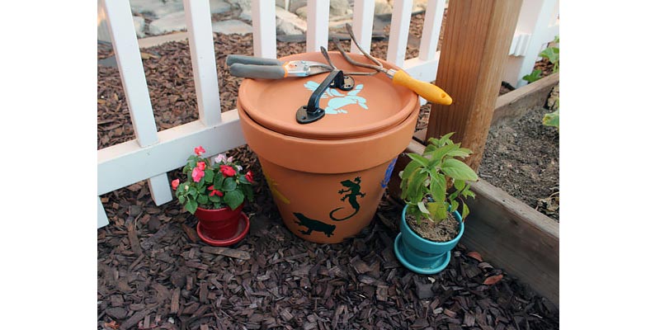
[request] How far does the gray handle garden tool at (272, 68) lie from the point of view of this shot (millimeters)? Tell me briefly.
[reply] The gray handle garden tool at (272, 68) is at a depth of 1055 mm.
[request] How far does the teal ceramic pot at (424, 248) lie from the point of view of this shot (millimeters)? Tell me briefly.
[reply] The teal ceramic pot at (424, 248) is at a depth of 1038 mm.
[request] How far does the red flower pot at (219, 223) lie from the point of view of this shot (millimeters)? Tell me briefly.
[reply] The red flower pot at (219, 223) is at a depth of 1102 mm.
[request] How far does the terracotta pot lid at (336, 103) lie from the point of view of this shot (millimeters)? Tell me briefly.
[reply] The terracotta pot lid at (336, 103) is at a depth of 1034 mm.
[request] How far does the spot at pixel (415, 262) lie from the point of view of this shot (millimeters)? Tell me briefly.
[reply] The spot at pixel (415, 262) is at a depth of 1096 mm.
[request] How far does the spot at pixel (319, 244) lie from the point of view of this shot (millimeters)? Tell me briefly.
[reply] The spot at pixel (319, 244) is at a depth of 1159 mm.
